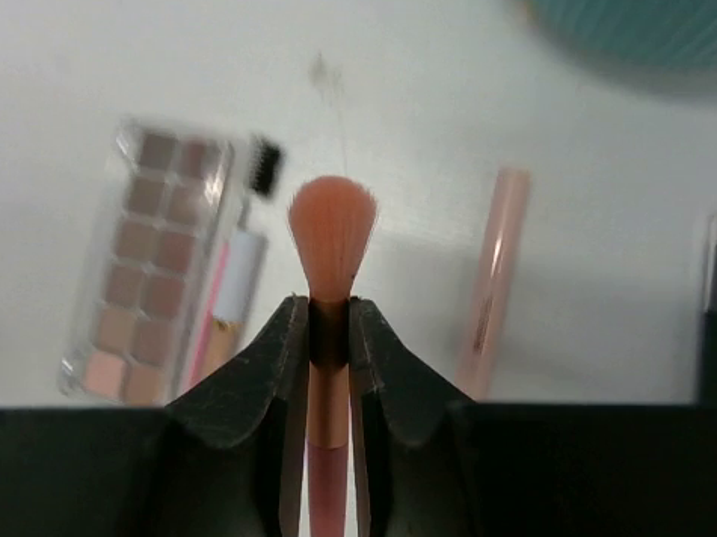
> Which object lies further away from the lens, the point at (222, 239) or the teal cup at (606, 5)? Reply in plain English.
The point at (222, 239), by depth.
> Find the distance between the point at (168, 285) and the camera. Reply in plain English.
The depth is 0.264 metres.
> Which sits further from the lens, the pink brush at (331, 224) or the point at (94, 196)? Reply in plain English.
The point at (94, 196) is the farther one.
> please estimate depth for the point at (0, 135)
Reply in plain English.
0.282 metres or so.
